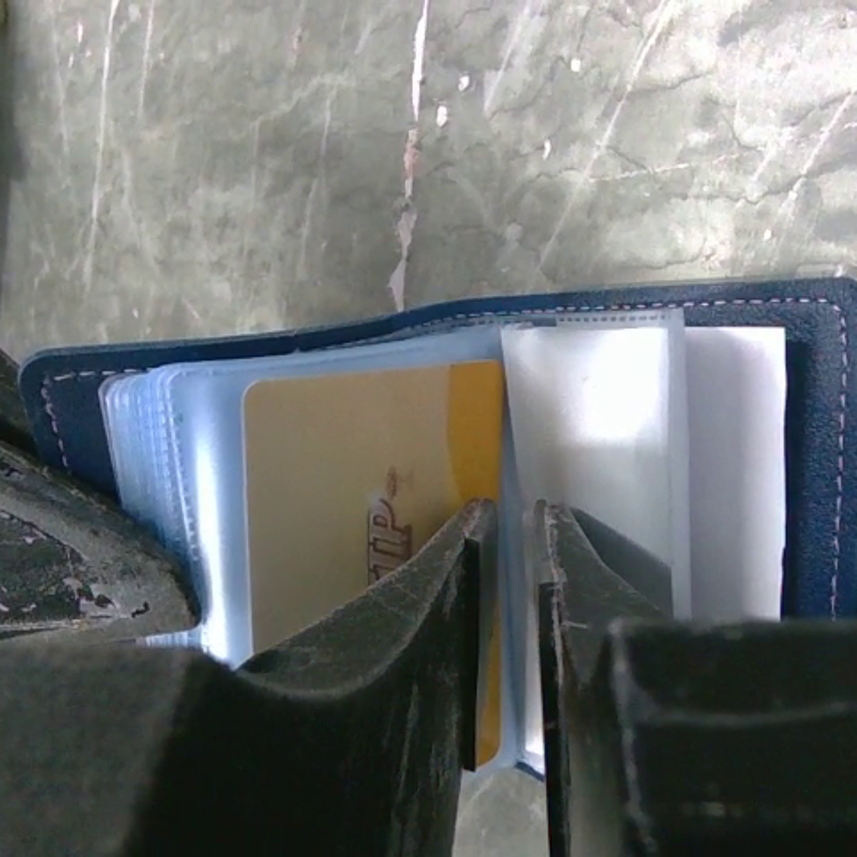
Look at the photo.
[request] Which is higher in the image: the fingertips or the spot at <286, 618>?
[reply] The fingertips.
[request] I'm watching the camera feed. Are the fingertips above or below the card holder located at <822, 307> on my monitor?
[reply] Below.
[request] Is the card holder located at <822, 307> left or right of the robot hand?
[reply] Right.
